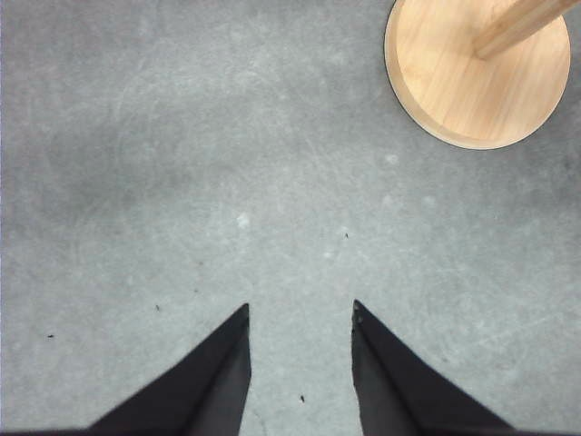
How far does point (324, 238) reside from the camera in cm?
31.6

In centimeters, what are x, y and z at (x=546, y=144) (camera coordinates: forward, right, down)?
(34.2, 20.2, -6.0)

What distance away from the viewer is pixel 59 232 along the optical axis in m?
0.292

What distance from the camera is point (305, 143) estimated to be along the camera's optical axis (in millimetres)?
318

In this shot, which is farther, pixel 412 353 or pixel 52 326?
pixel 52 326

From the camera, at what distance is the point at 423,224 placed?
1.070 feet

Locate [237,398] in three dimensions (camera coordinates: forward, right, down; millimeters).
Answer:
(101, -16, 44)

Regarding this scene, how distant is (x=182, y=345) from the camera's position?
0.299 metres

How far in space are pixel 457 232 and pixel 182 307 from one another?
0.721 ft

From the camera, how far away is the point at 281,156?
31.5cm

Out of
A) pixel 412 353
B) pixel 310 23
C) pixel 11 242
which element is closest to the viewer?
pixel 412 353

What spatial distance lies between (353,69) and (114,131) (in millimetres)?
186

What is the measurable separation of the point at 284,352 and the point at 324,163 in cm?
14.7

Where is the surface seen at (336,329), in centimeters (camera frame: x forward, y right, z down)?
(31.3, 2.6, 8.5)

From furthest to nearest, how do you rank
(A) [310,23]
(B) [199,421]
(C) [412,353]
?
(A) [310,23]
(C) [412,353]
(B) [199,421]

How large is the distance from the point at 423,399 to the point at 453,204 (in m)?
0.275

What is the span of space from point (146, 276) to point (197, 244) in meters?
0.042

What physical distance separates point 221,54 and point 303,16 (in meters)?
0.071

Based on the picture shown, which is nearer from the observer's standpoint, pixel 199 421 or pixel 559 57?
pixel 199 421

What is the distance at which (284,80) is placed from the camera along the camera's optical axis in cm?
31.8

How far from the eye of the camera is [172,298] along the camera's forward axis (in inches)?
11.79

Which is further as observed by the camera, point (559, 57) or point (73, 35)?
point (559, 57)

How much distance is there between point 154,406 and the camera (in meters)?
0.075
